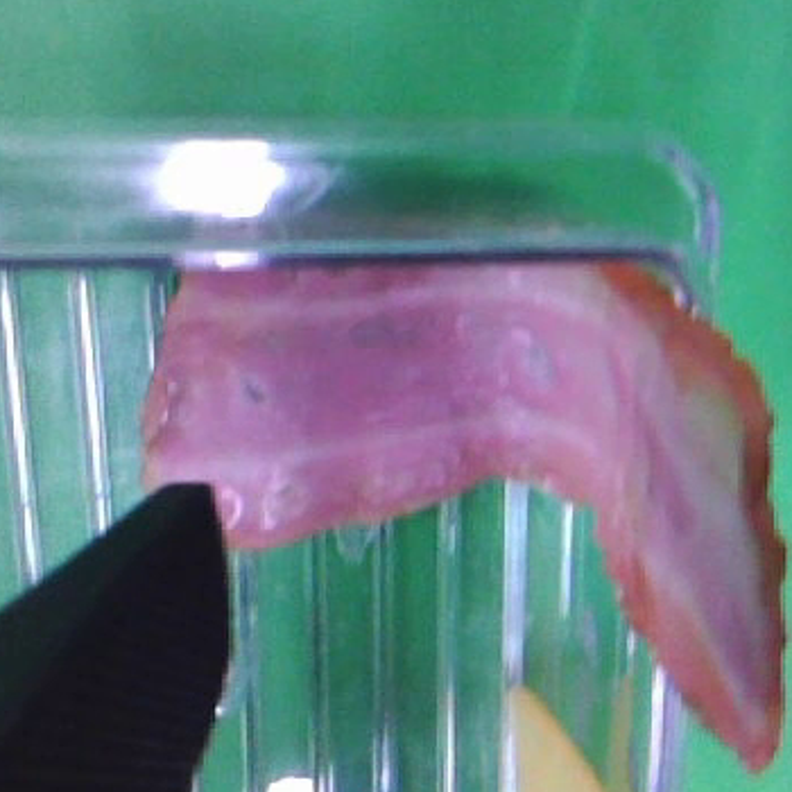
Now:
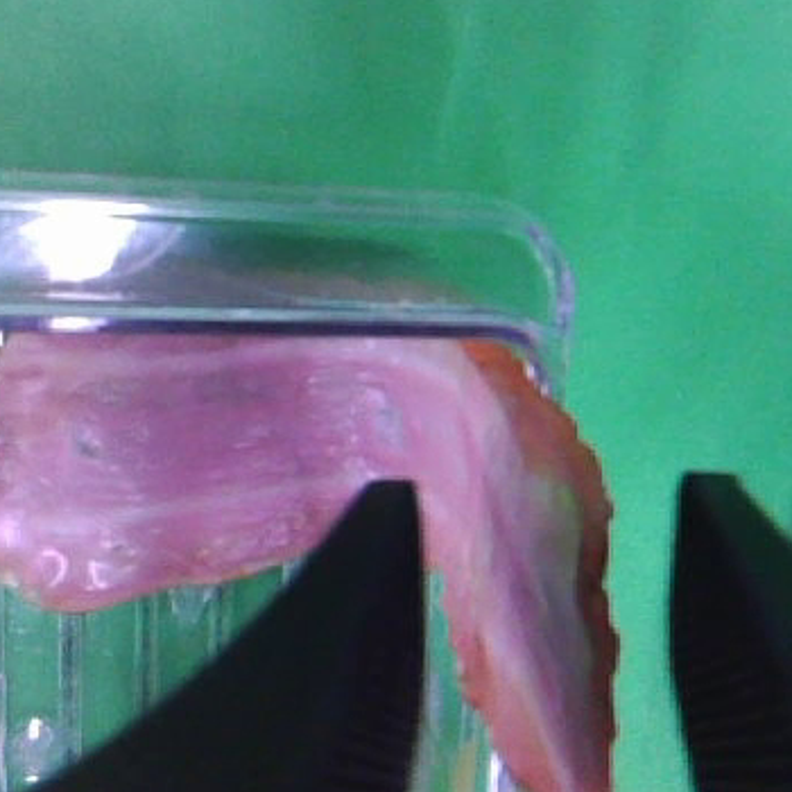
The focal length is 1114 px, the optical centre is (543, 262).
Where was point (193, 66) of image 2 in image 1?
[335, 17]
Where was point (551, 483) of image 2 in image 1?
[711, 402]
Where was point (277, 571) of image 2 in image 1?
[435, 510]
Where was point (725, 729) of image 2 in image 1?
on the gripper
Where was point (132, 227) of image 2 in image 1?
[291, 170]
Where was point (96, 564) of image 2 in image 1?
[268, 505]
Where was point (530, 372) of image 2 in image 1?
[678, 296]
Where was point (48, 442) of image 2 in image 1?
[220, 389]
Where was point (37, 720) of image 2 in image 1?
hidden
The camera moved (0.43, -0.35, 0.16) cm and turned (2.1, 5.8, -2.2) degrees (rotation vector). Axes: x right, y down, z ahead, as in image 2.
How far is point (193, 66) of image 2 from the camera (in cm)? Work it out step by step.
Same point in image 1: (335, 17)
Lens distortion: small
Corrected for the turn = (335, 17) rotated by (-2.1, -5.8, 2.2) degrees = (227, 44)
Disparity in x = 227 − 193 = 34 px
Pixels from centre = 227 − 543 = -316 px
Depth = (focal length × move right − pixels from centre × move ahead) ÷ disparity = (1114 × 0.43 − (-316) × 0.16) ÷ 34 = (479.02 − (-50.56)) ÷ 34 = 529.58 ÷ 34 = 15.6 cm
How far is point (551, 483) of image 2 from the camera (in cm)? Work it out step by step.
Same point in image 1: (711, 402)
Lens distortion: small
Corrected for the turn = (711, 402) rotated by (-2.1, -5.8, 2.2) degrees = (591, 446)
Disparity in x = 591 − 551 = 40 px
Pixels from centre = 591 − 543 = 48 px
Depth = (focal length × move right − pixels from centre × move ahead) ÷ disparity = (1114 × 0.43 − 48 × 0.16) ÷ 40 = (479.02 − 7.68) ÷ 40 = 471.34 ÷ 40 = 11.8 cm
